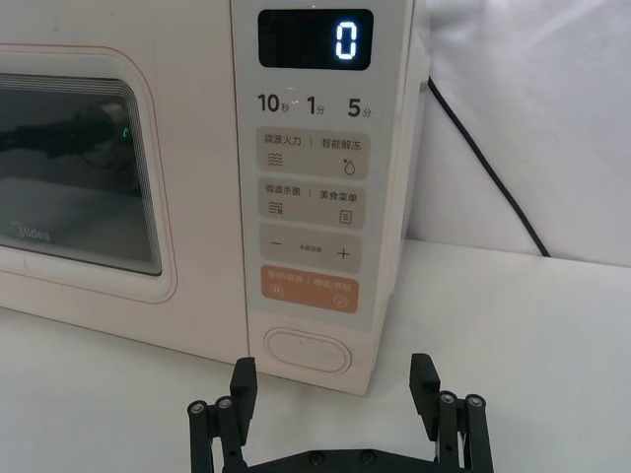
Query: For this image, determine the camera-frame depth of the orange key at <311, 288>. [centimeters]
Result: 23 centimeters, roughly.
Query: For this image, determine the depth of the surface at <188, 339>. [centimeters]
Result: 28 centimeters, roughly.
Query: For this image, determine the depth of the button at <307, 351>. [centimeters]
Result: 25 centimeters, roughly.
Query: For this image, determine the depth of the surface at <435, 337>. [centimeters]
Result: 33 centimeters, roughly.
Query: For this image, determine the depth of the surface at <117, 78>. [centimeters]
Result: 21 centimeters, roughly.
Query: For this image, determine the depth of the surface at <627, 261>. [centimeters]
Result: 44 centimeters, roughly.
